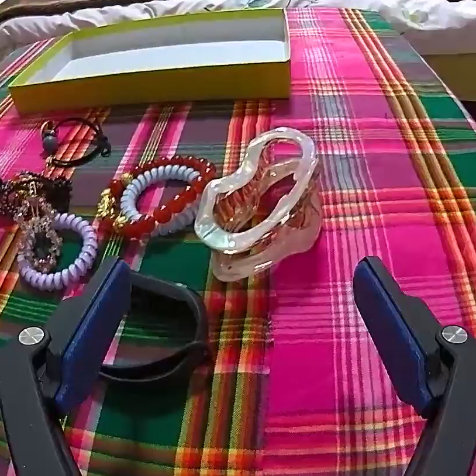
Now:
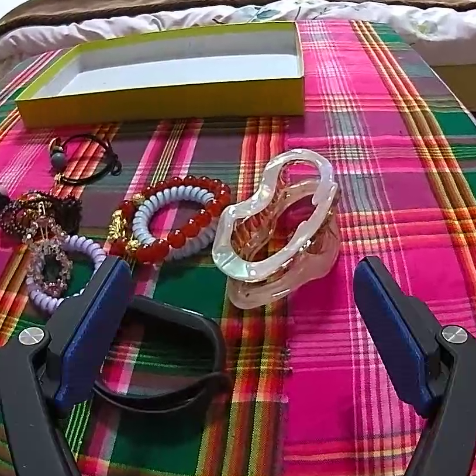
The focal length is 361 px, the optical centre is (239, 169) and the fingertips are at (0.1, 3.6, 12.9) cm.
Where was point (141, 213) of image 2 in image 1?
[129, 192]
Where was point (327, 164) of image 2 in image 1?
[310, 142]
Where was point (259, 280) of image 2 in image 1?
[239, 251]
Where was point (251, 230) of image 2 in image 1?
[234, 206]
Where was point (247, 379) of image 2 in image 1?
[230, 350]
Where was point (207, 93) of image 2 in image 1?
[196, 77]
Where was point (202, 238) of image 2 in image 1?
[187, 214]
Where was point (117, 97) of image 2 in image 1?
[108, 81]
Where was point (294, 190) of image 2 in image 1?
[278, 168]
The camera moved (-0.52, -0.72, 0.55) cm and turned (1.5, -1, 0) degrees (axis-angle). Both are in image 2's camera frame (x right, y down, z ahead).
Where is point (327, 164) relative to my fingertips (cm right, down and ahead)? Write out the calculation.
Same point in image 1: (310, 142)
Lens distortion: small
With the camera's turn undone = (310, 142) rotated by (-1.5, 1, 0) degrees = (316, 151)
Disparity in y = 151 - 164 = -13 px
Pixels from centre = 151 - 169 = -18 px
Depth = (focal length * move down - pixels from centre * move ahead) / disparity = (361 * (-0.72) - (-18) * 0.55) / (-13) = (-259.92 - (-9.9)) / (-13) = -250.02 / (-13) = 19.2 cm
Right of the camera = (x - centre x) * depth / focal length = (327 - 239) * 19.2 / 361 = 4.7 cm
Down from the camera = (y - centre y) * depth / focal length = (164 - 169) * 19.2 / 361 = -0.3 cm
From the fingertips = (right, down, depth) - fingertips = (4.7, -0.3, 19.2) - (0.1, 3.6, 12.9) = (4.6, -3.9, 6.3) cm
Would the fingertips close on that exact spot? no
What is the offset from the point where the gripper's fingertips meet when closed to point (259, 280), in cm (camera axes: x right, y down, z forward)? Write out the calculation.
Same point in image 1: (239, 251)
Lens distortion: too large to triangulate
Estimated depth ≈ 14.5 cm
Right of the camera = (x - centre x) * depth / focal length = (259 - 239) * 14.5 / 361 = 0.8 cm
Down from the camera = (y - centre y) * depth / focal length = (280 - 169) * 14.5 / 361 = 4.5 cm
From the fingertips = (right, down, depth) - fingertips = (0.8, 4.5, 14.5) - (0.1, 3.6, 12.9) = (0.7, 0.9, 1.6) cm
Would the fingertips close on that exact spot? maybe
